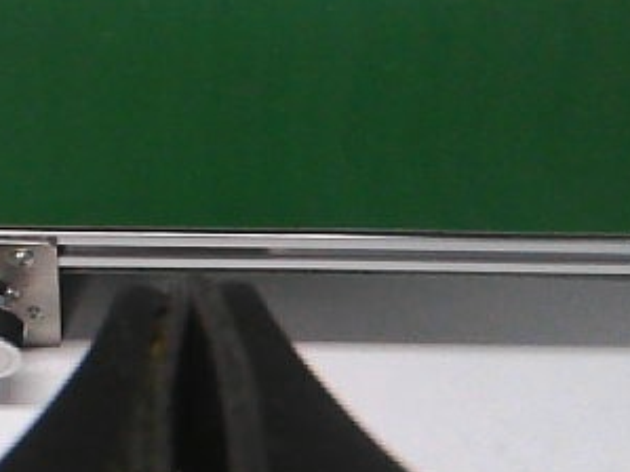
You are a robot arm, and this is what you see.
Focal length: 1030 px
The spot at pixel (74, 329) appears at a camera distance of 15.9 in.
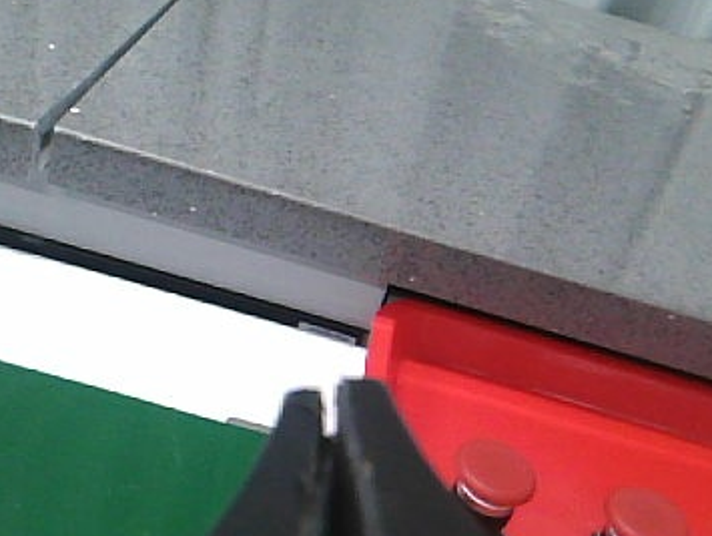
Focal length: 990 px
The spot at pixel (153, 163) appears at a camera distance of 22.5 in.
